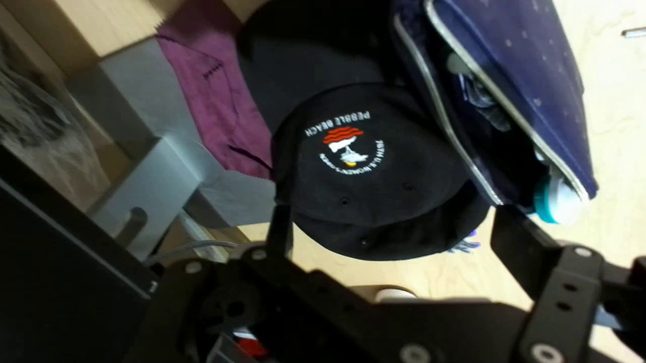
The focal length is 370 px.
### Of the two, the spot at 397,199 and the spot at 56,266, which is closest to the camera? Reply in plain English.
Between the spot at 397,199 and the spot at 56,266, the one more in the foreground is the spot at 56,266.

### Of the two, the spot at 49,197 and the black Pebble Beach cap @ 363,194, which is closest to the camera? Reply in plain English.
Between the spot at 49,197 and the black Pebble Beach cap @ 363,194, the one more in the foreground is the spot at 49,197.

### Of the two, the spot at 320,88 and the spot at 336,209, which is closest to the camera? Reply in plain English.
Between the spot at 320,88 and the spot at 336,209, the one more in the foreground is the spot at 320,88.

### Estimate the camera's range to the spot at 192,71. Reply in plain English.
The z-distance from the camera to the spot at 192,71 is 31.9 cm.

### Q: distance between the black Pebble Beach cap @ 363,194 and the spot at 56,266? Reply in plain English.
Measured in 3D, the distance from the black Pebble Beach cap @ 363,194 to the spot at 56,266 is 21.7 cm.

